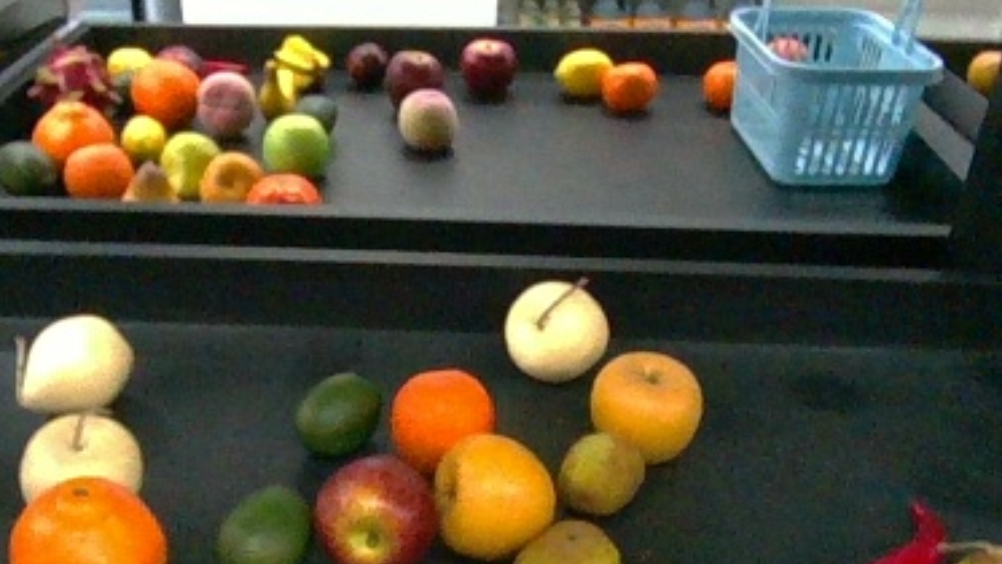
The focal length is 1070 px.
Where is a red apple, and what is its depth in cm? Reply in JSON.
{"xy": [377, 522], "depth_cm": 69.4}
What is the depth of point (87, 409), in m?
0.864
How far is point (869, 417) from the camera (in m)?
0.888
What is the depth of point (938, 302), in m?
0.972
